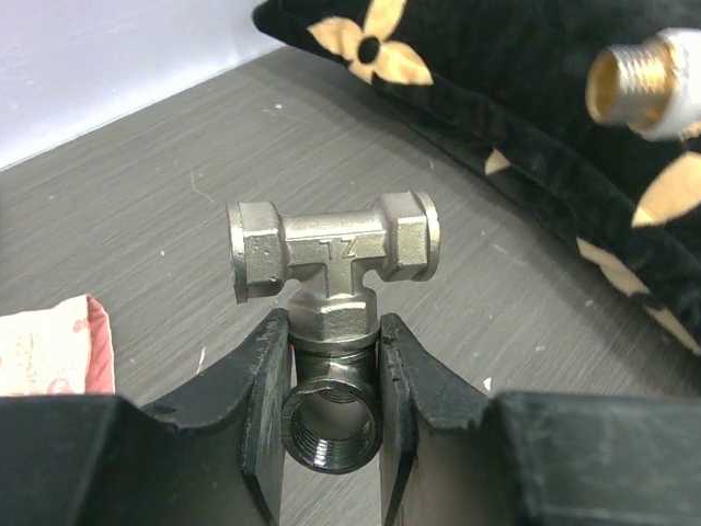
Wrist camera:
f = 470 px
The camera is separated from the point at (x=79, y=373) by thirty-four centimetres.
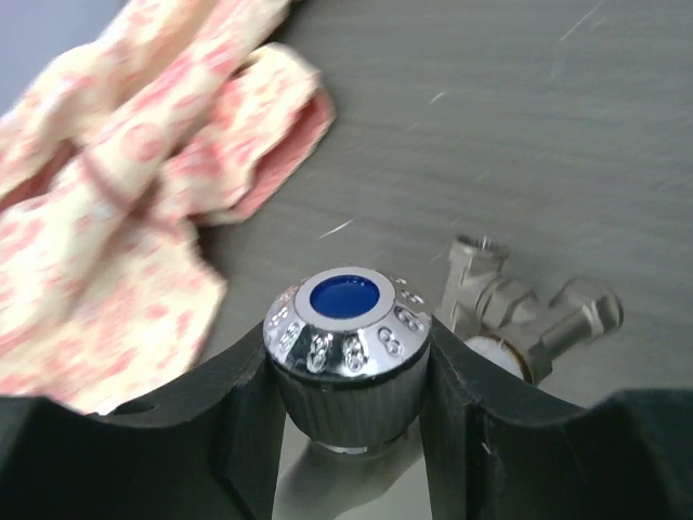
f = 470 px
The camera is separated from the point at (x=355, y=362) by ten centimetres.
